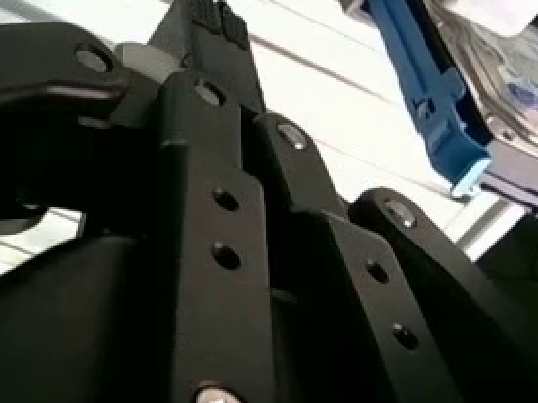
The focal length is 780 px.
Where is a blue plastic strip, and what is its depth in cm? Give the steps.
Position in the image: (433, 89)
Opposite edges: (403, 93), (456, 72)
Size in pixels = √((456 - 403)² + (93 - 72)²) = 57 px
Physical size ≈ 2.1 cm
Depth = focal length × physical size / size in pixels = 780 × 2.1 / 57 = 28.7 cm
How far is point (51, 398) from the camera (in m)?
0.068
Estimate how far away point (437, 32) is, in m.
0.286
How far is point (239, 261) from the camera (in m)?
0.086
